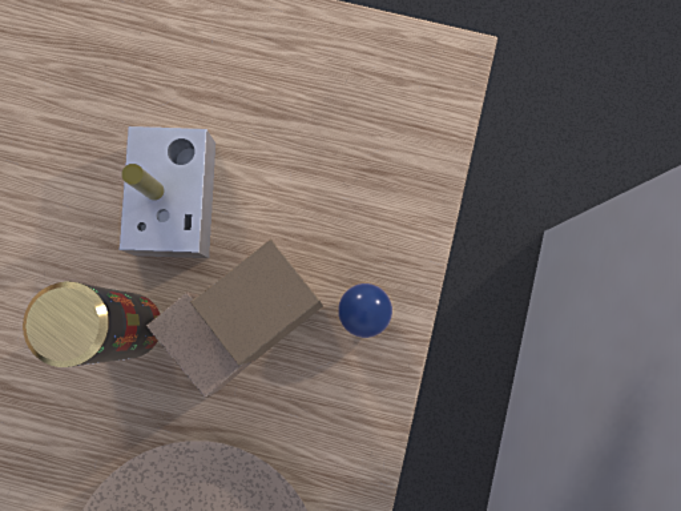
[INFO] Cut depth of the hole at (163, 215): 7 millimeters
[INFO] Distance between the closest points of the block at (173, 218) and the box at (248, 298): 36 millimeters
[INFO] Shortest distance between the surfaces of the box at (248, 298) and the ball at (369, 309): 12 millimeters
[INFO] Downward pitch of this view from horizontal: 83°
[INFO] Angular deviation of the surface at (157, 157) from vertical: 90°
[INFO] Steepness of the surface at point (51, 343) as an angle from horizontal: 0°
